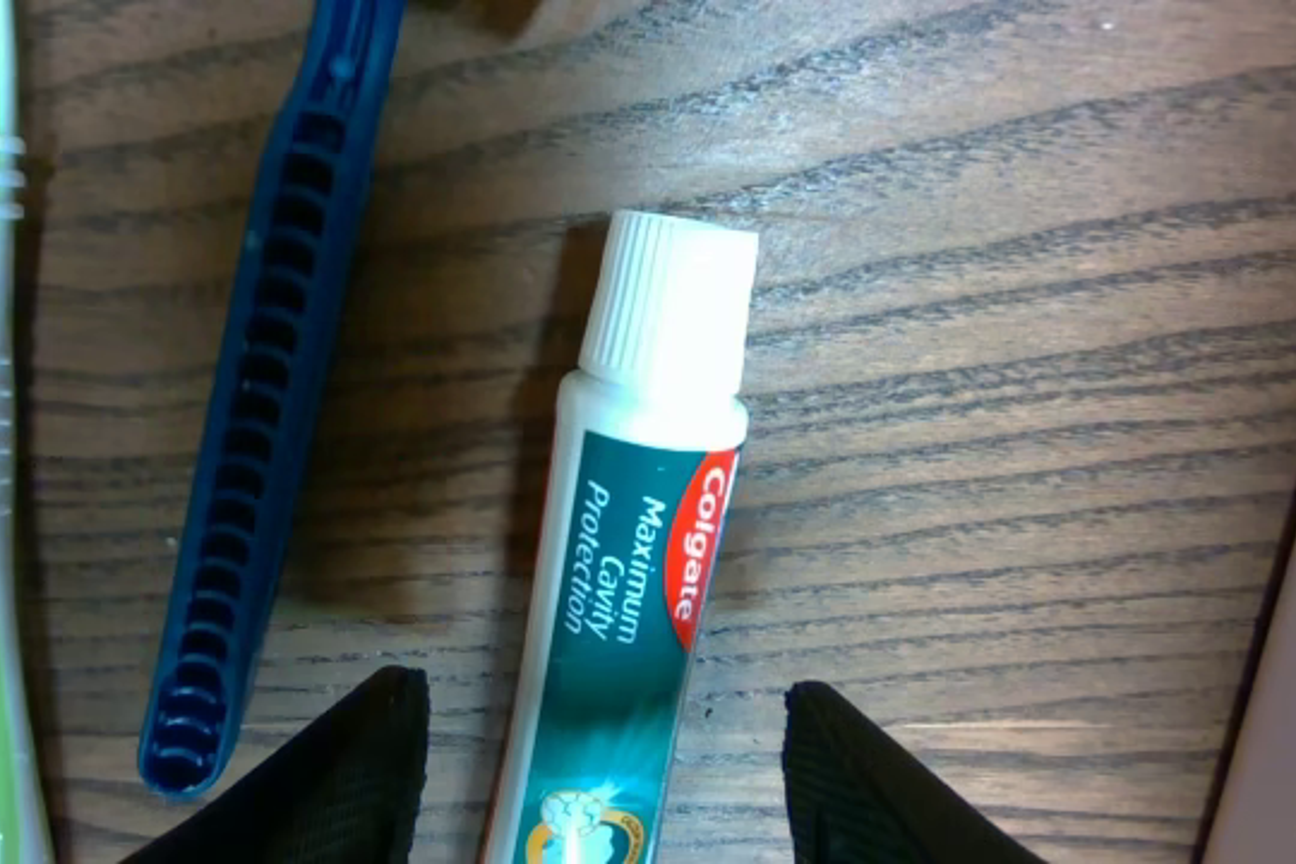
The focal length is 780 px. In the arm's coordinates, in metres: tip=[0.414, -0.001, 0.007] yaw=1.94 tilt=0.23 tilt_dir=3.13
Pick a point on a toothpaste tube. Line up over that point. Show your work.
Toothpaste tube: pixel (637, 529)
Spot straight below the gripper: (596, 710)
Gap right in the picture ≈ 0.004 m
Gap up in the picture ≈ 0.025 m
Picture right, in the arm's axes = (cos(yaw), sin(yaw)) = (cos(1.94), sin(1.94)) = (-0.361, 0.933)
Picture up, in the arm's axes = (-sin(yaw), cos(yaw)) = (-0.933, -0.361)
Move = gap right × picture right + gap up × picture up = 0.004 × (-0.361, 0.933) + 0.025 × (-0.933, -0.361) = (-0.025, -0.005) m
New position = tip + move = (0.414, -0.001) + (-0.025, -0.005) = (0.389, -0.006) m
Length of the move = √((-0.025)² + (-0.005)²) = 0.025 m
Lined up already (within 0.02 m)? 0.025 ≥ 0.02, so no
